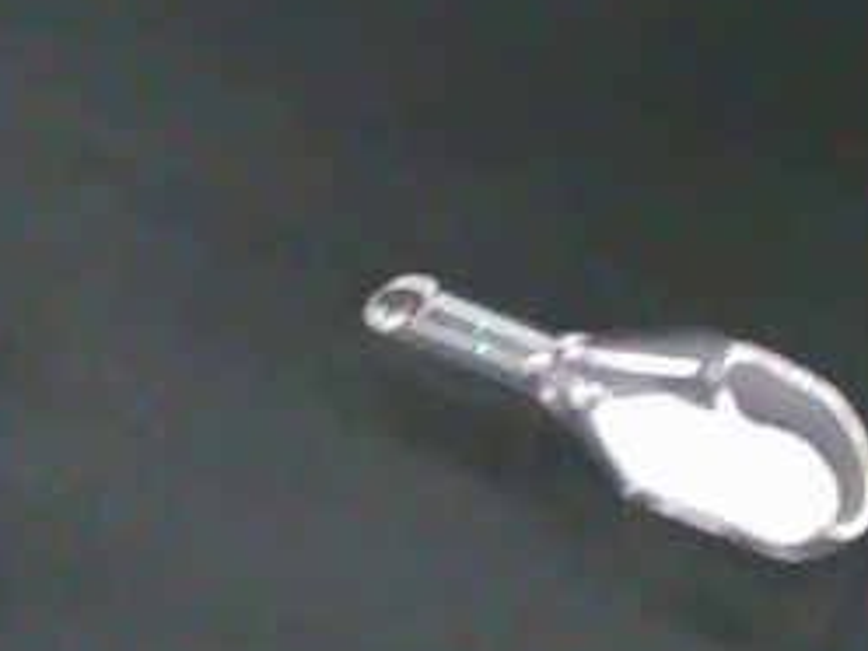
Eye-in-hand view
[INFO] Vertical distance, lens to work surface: 322 mm
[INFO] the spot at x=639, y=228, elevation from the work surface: 0 mm
